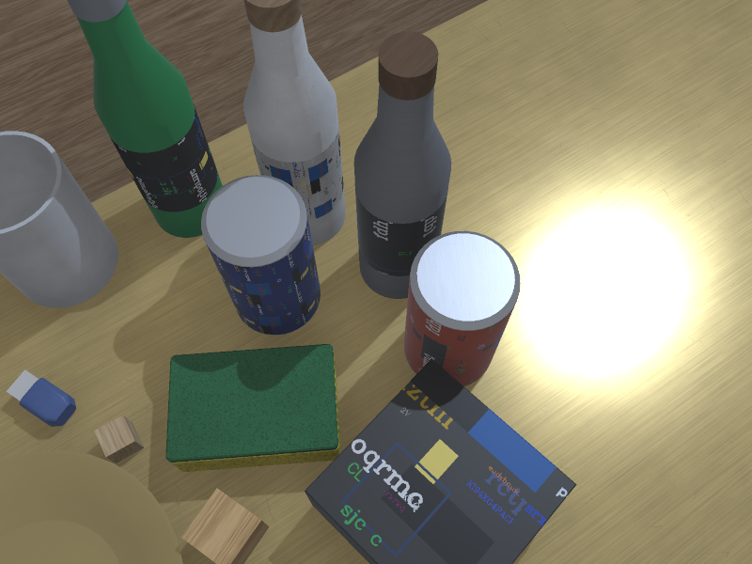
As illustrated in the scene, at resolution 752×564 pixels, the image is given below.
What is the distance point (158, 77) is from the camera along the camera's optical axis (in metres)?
0.440

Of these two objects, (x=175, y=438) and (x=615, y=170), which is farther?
(x=615, y=170)

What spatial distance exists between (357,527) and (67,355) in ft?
0.857

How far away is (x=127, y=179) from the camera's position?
1.085 metres

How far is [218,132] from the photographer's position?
112.0 centimetres

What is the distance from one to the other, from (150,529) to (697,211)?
478 millimetres

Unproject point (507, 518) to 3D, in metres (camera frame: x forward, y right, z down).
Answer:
(0.425, 0.078, 0.140)

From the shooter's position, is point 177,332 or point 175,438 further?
point 177,332

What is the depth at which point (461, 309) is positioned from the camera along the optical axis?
0.416 meters

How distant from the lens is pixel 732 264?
0.564 metres

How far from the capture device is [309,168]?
0.479 meters

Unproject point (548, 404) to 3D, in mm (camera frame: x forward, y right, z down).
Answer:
(516, 124, 88)

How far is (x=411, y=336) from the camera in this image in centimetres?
47.7

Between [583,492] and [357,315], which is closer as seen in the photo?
[583,492]

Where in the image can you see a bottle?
[400,166]

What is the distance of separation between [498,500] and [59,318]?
35.1 centimetres

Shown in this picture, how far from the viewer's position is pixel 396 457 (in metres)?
0.441

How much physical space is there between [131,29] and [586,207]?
36.9 cm
